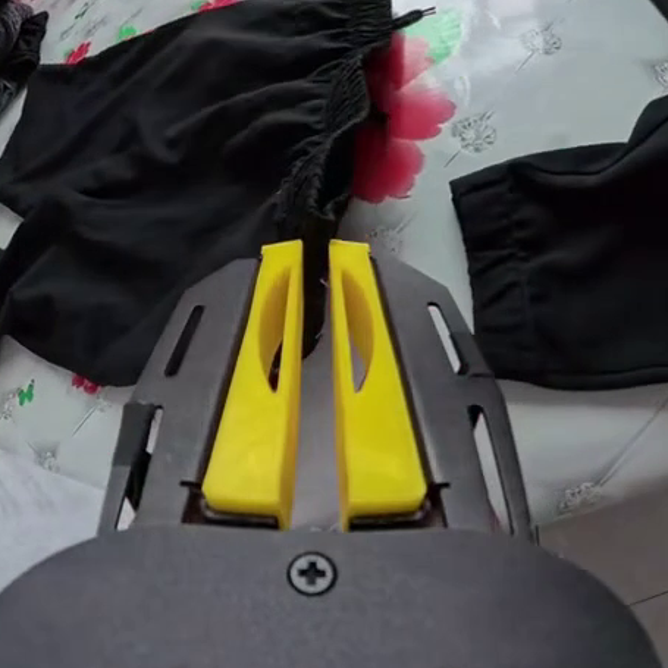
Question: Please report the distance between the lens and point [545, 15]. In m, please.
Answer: 0.311 m

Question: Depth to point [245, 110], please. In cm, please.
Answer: 36.8 cm

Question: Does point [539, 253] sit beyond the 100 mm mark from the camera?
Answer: Yep

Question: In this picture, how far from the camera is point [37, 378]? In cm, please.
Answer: 47.1 cm

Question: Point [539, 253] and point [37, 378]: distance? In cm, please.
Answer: 59.8 cm

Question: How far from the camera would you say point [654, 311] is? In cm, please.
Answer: 25.5 cm

